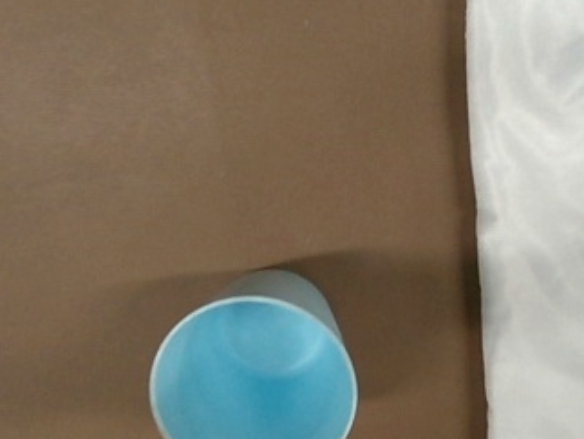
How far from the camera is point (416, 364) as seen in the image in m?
0.335

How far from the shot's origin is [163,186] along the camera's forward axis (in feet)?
1.080

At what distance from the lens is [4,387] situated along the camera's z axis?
352mm

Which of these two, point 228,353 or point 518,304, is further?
point 228,353

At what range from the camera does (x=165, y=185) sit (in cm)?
32.9

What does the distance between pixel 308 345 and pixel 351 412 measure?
84 millimetres

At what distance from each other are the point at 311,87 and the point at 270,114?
22mm

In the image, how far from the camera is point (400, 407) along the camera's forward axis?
340 millimetres

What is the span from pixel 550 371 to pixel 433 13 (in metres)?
0.172

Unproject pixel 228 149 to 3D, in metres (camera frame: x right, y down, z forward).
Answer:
(-0.028, -0.031, 0.324)

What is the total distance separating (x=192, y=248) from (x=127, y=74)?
8.1 centimetres

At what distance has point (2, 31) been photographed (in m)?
0.322

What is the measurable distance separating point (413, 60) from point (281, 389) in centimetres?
16.2

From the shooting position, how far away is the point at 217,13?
1.032 feet

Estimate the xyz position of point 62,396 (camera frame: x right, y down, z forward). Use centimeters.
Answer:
(-11.5, 8.9, 35.1)

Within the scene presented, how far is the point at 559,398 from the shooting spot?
32.3 centimetres

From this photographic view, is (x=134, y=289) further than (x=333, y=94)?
Yes

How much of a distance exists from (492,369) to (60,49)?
24.3 cm

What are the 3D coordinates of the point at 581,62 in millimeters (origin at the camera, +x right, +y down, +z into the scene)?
(123, -66, 299)

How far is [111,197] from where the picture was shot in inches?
13.05
